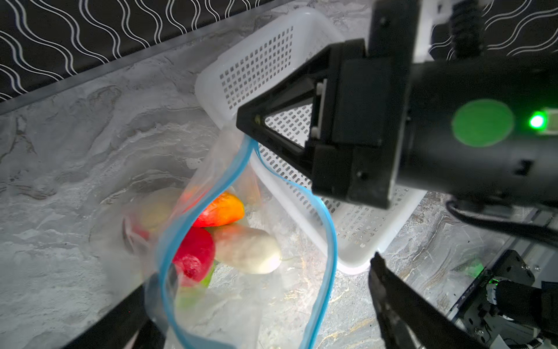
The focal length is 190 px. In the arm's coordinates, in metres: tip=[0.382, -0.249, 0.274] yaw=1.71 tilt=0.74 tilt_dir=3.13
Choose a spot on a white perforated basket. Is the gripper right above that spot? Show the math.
White perforated basket: pixel (260, 61)
Where the gripper would land: (251, 235)
Error right in the picture ≈ 0.007 m
Error up in the picture ≈ 0.278 m
Picture right, in the arm's axes = (cos(yaw), sin(yaw)) = (cos(1.71), sin(1.71)) = (-0.139, 0.990)
Picture up, in the arm's axes = (-sin(yaw), cos(yaw)) = (-0.990, -0.139)
Move = error right * picture right + error up * picture up = 0.007 * (-0.139, 0.990) + 0.278 * (-0.990, -0.139) = (-0.276, -0.032) m
Target = tip + move = (0.382, -0.249) + (-0.276, -0.032) = (0.106, -0.281) m
Length of the move = sqrt((-0.276)^2 + (-0.032)^2) = 0.278 m
Lined up (within 0.02 m)? 0.278 >= 0.02, so no
